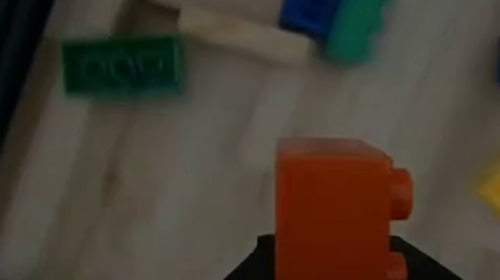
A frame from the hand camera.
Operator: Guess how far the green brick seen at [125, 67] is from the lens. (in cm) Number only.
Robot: 25.4
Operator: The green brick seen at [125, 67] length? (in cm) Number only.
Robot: 6.7
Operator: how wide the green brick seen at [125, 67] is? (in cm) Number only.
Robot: 3.3
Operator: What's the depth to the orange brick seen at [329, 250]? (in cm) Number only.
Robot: 8.1
